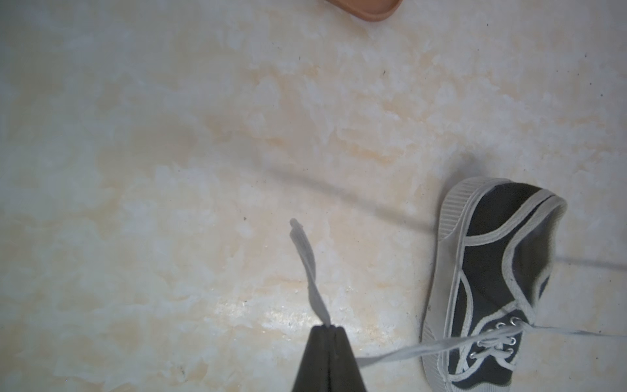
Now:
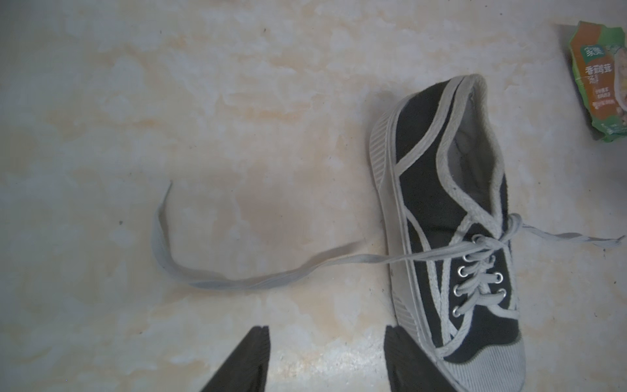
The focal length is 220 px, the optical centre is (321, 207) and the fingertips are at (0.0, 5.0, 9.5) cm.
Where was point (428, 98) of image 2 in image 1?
[513, 194]
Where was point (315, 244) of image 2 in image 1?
[377, 269]
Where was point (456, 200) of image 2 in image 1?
[509, 288]
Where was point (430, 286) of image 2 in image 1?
[461, 333]
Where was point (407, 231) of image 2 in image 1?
[457, 288]
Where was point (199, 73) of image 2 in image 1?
[322, 104]
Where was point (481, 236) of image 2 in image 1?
[519, 320]
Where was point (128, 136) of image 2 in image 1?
[260, 149]
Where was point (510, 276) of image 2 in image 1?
[521, 342]
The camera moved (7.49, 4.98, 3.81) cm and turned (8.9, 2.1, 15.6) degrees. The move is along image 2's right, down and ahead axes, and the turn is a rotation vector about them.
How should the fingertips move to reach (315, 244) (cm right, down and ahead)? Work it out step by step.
Same point in image 1: (377, 269)
Lens distortion: small
With the camera's turn undone = (377, 269) rotated by (-8.9, -2.1, -15.6) degrees = (391, 289)
Parallax in x = 391 − 315 = 76 px
Pixels from centre = 391 − 321 = 70 px
Depth = (focal length × move right − pixels from centre × move ahead) ÷ parallax = (220 × 7.49 − 70 × 3.81) ÷ 76 = (1647.8 − 266.7) ÷ 76 = 1381.1 ÷ 76 = 18.2 cm
Right of the camera ≈ -0.5 cm
Down from the camera ≈ 2.9 cm
Offset = (right, down, depth) − fingertips = (-0.5, 2.9, 18.2) − (0.0, 5.0, 9.5) = (-0.5, -2.1, 8.7) cm
Would closing now pinch that exact spot? no
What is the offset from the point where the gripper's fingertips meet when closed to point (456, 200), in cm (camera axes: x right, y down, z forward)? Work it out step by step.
Same point in image 1: (509, 288)
Lens distortion: small, but non-square pixels can throw off triangulation
Depth ≈ 14.3 cm
Right of the camera = (x − centre x) × depth ÷ focal length = (456 − 321) × 14.3 ÷ 220 = 8.8 cm
Down from the camera = (y − centre y) × depth ÷ focal length = (200 − 207) × 14.3 ÷ 220 = -0.5 cm
Offset = (right, down, depth) − fingertips = (8.8, -0.5, 14.3) − (0.0, 5.0, 9.5) = (8.8, -5.5, 4.8) cm
Would closing now pinch that exact spot? no
